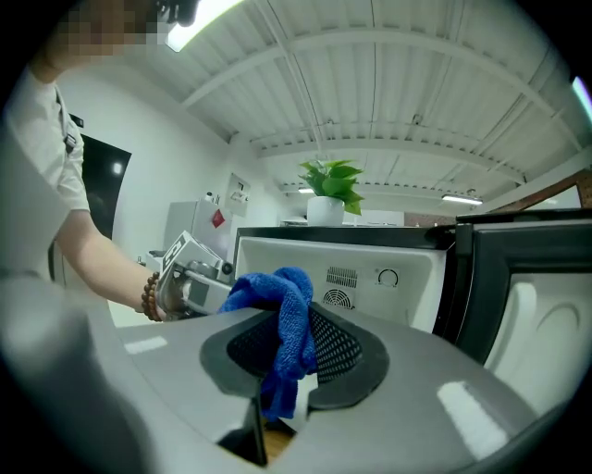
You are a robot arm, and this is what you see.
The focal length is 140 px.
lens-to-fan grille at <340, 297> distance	0.35 m.
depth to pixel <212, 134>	1.65 m.
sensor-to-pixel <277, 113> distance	1.61 m.
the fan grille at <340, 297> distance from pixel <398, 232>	0.28 m.
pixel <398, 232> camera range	0.13 m.
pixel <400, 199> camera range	3.20 m.
